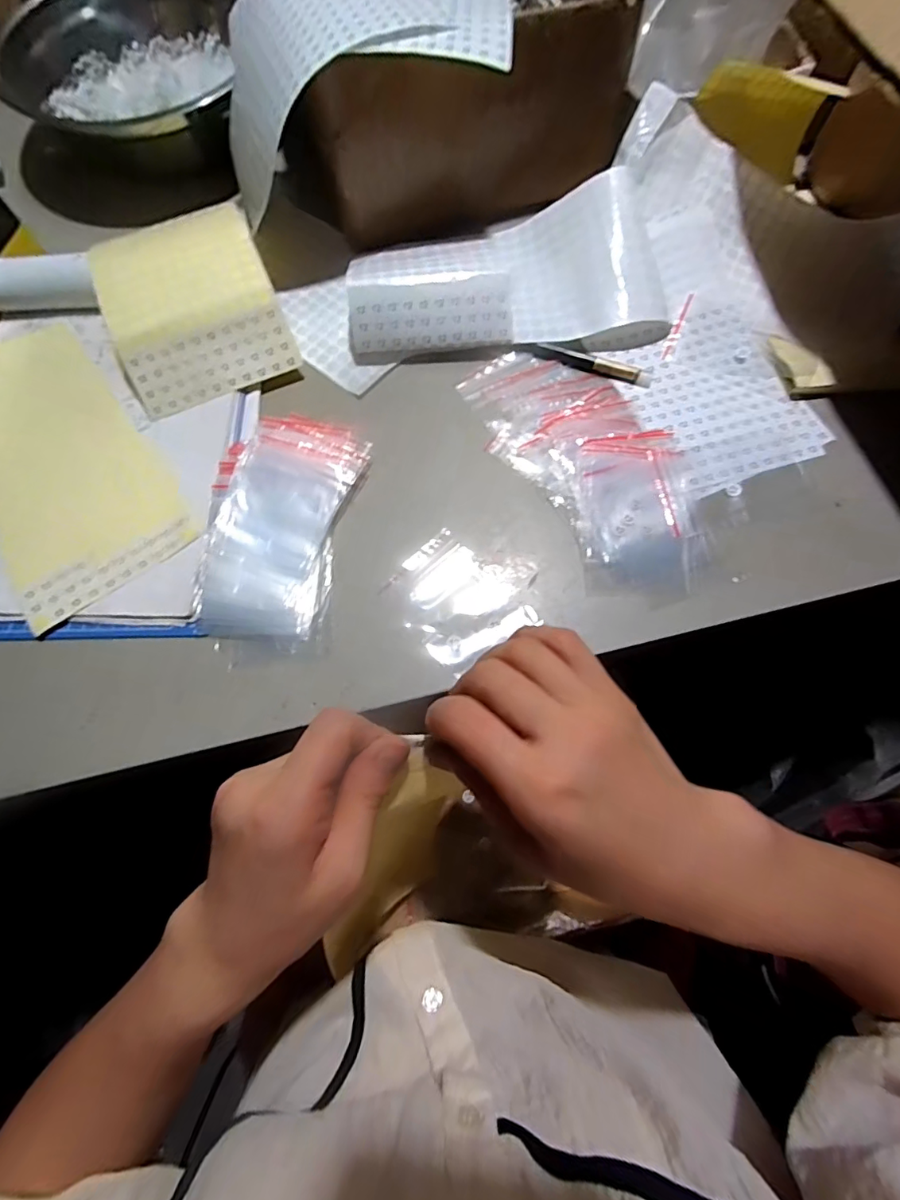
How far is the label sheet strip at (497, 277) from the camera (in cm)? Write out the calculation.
Opposite edges: (348, 336), (651, 250)
Actual span ≈ 25.7 cm
Span in pixels = √((651 - 348)² + (336 - 250)²) = 315 px
Focal length ≈ 510 px
Distance from the camera = focal length × actual span / span in pixels = 510 × 25.7 / 315 = 41.6 cm
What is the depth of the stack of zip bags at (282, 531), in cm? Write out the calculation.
Opposite edges: (308, 419), (243, 641)
Actual span ≈ 16.0 cm
Span in pixels = √((308 - 243)² + (641 - 419)²) = 231 px
Distance from the camera = focal length × actual span / span in pixels = 510 × 16.0 / 231 = 35.3 cm
